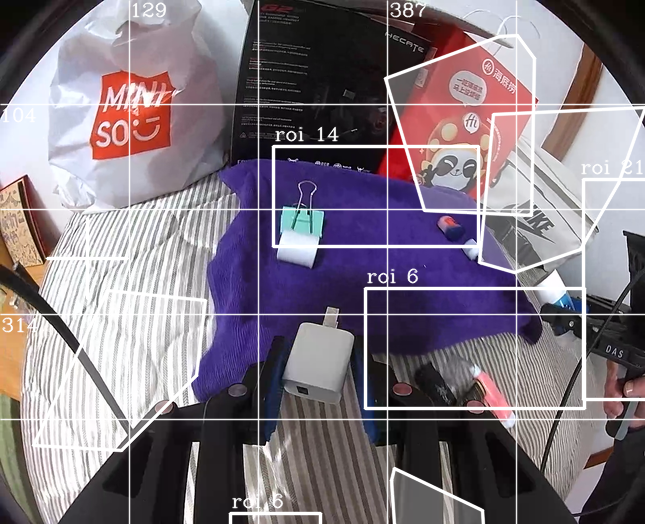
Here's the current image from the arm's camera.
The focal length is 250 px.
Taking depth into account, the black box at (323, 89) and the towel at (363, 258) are 20.2 cm apart.
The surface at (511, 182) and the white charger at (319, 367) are 49.1 cm apart.
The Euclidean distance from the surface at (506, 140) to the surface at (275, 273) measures 43.1 cm.
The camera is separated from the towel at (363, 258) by 24.5 cm.
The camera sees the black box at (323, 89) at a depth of 22.2 cm.
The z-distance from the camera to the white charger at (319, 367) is 9.8 cm.
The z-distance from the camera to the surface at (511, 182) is 33.6 cm.
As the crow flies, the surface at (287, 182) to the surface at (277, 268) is 11.4 cm.
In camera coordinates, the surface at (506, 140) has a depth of 27.7 cm.
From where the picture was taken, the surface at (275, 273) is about 20.8 cm away.
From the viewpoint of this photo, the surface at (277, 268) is 21.1 cm away.
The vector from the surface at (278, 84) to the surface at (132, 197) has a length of 20.7 cm.
